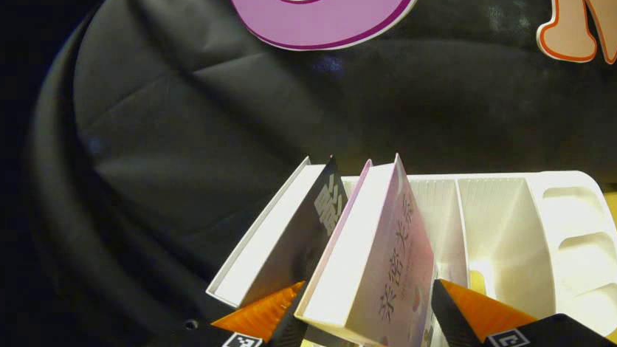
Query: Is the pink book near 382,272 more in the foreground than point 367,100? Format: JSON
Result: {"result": true}
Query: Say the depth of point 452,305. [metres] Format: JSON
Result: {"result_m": 0.081}
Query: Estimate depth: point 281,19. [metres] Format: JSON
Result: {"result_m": 0.200}
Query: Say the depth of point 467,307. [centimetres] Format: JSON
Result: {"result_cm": 7.5}
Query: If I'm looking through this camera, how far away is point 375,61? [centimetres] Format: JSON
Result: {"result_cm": 21.3}
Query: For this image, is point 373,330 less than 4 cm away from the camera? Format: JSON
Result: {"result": false}
